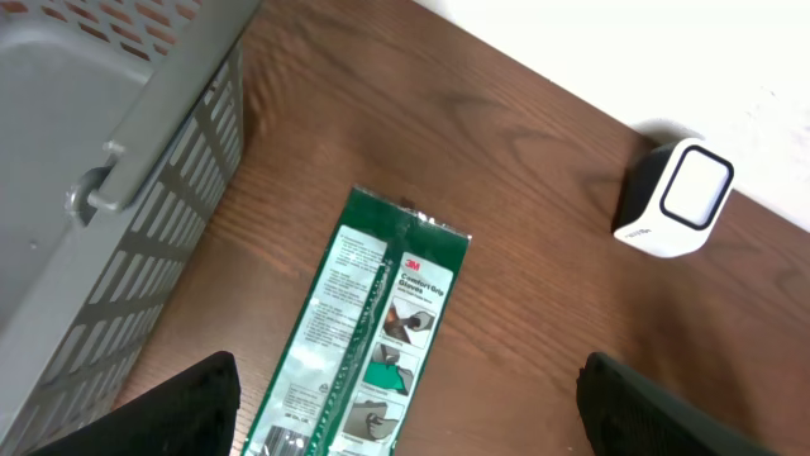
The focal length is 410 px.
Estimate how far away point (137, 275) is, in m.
0.23
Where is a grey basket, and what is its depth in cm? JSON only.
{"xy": [122, 138], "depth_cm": 13.6}
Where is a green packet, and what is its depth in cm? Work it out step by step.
Position in the image: (349, 369)
Opposite edges: (298, 319), (423, 371)
Apparent span = sqrt((423 - 298)^2 + (371 - 319)^2) = 135 px
True span: about 13.6 cm
Distance from the camera = focal length * true span / apparent span = 410 * 13.6 / 135 = 41.3 cm
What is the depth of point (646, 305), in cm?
51.0
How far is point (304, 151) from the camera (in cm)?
43.5
